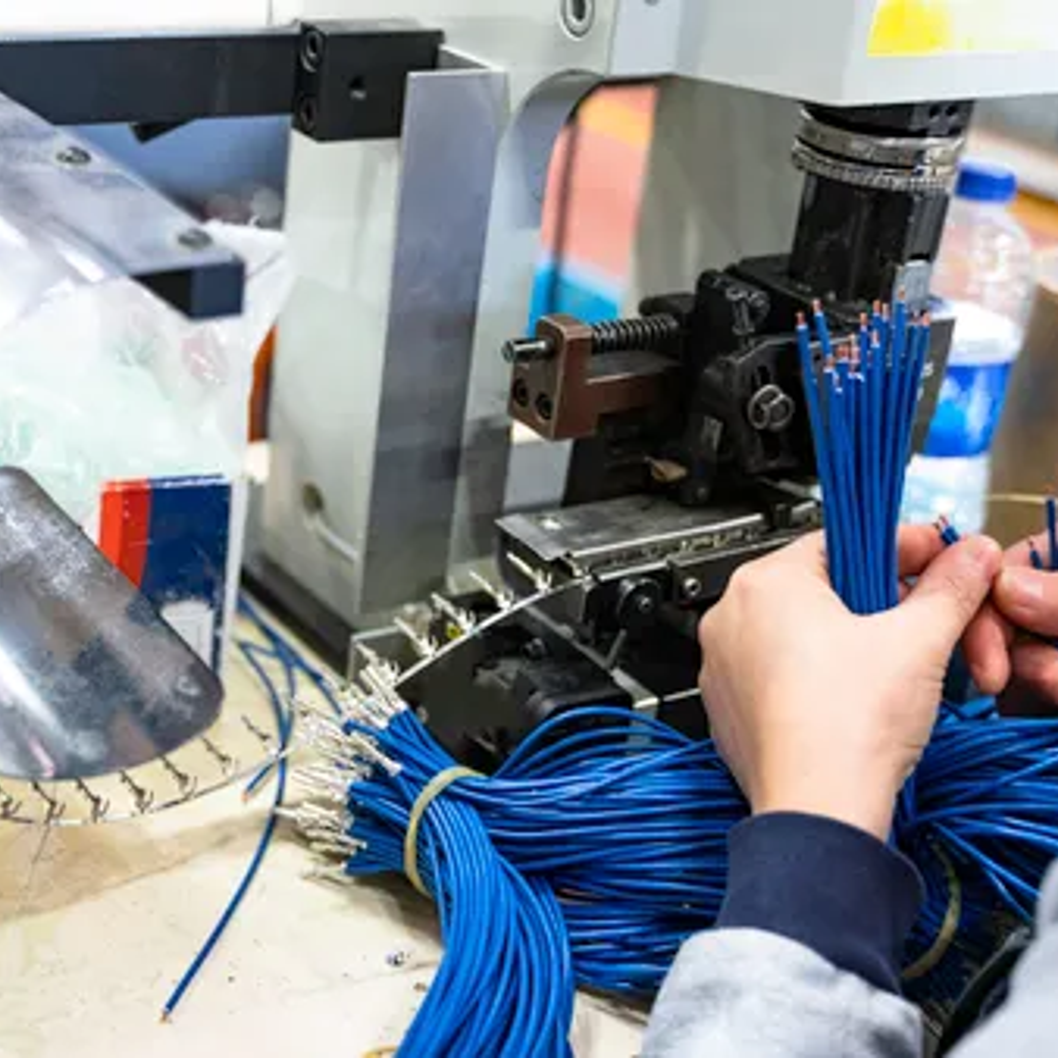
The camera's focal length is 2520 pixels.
[request] Find the true width of the blue wire bundle in hand at pixel 862,442. (in centimeters) Format: JSON
[reply] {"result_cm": 3.9}
[request] Which has the larger depth value, the dark navy sleeve cuff at pixel 824,890 or the plastic water bottle? Format: JSON
[reply] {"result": "plastic water bottle"}
[request] Report the depth value at the blue wire bundle in hand at pixel 862,442. (in centimeters) Format: JSON
[reply] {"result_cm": 102.3}
